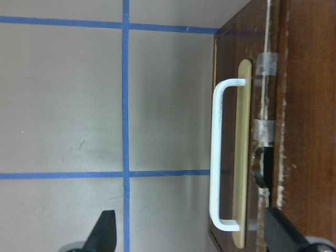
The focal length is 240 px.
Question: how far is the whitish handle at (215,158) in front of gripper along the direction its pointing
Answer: 10.1cm

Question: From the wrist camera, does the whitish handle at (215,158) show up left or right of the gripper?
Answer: right

